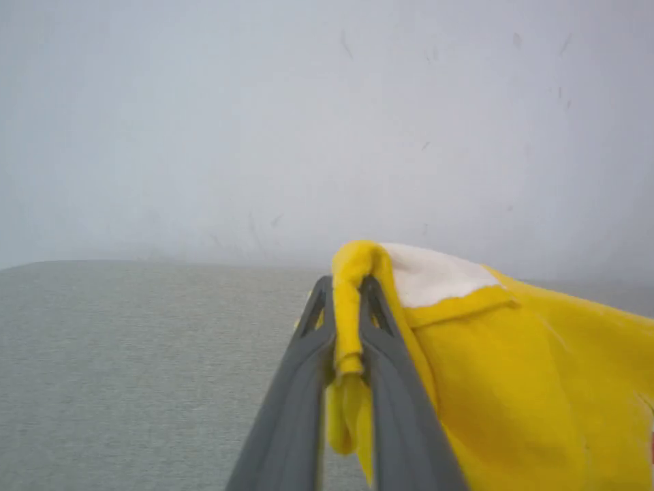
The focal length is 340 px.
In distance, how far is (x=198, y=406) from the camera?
0.800 feet

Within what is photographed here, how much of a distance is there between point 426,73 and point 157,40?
32.6cm

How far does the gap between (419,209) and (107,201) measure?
46.7 centimetres

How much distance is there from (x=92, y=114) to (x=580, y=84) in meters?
0.637

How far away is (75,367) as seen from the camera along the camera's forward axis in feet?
0.906

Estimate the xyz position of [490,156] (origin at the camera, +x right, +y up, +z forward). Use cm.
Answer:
(22.9, 12.5, 45.4)

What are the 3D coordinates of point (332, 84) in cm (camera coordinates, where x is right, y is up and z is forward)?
(0.6, 20.2, 42.2)

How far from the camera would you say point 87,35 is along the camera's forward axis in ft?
1.348

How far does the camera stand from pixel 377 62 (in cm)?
40.4

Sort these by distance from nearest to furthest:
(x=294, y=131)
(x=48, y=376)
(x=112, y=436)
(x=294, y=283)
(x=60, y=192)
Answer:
(x=112, y=436), (x=48, y=376), (x=294, y=283), (x=294, y=131), (x=60, y=192)

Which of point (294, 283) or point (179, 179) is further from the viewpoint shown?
point (179, 179)

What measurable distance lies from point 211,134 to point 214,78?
0.231 ft

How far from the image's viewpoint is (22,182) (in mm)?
523

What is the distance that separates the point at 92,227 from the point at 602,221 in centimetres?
80.5

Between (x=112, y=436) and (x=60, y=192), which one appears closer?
(x=112, y=436)

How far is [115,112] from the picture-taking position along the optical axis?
459mm

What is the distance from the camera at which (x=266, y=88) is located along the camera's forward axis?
430 millimetres

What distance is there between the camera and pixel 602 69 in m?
0.384

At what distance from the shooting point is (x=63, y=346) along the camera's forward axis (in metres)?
0.296

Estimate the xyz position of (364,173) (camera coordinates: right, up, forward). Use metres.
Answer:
(0.054, 0.103, 0.481)

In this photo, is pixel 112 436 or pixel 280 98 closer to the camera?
pixel 112 436

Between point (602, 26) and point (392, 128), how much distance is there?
0.279 metres

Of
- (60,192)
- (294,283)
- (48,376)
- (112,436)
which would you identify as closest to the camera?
(112,436)
